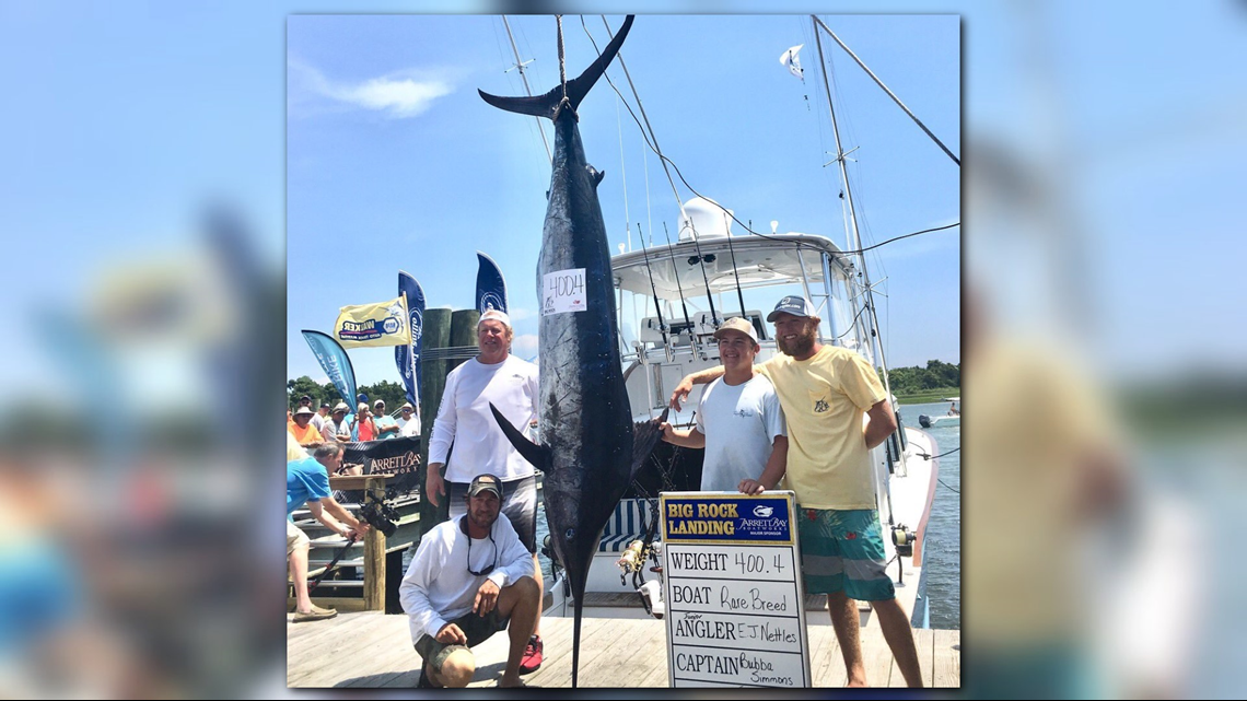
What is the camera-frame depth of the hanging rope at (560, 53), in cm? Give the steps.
Opposite edges: (559, 14), (564, 102)
Physical size parallel to the image plane ≈ 30.3 cm
Apparent size = √((564 - 559)² + (102 - 14)²) = 88 px
Focal length ≈ 740 px
Distance = focal length × physical size / apparent size = 740 × 30.3 / 88 = 254.8 cm
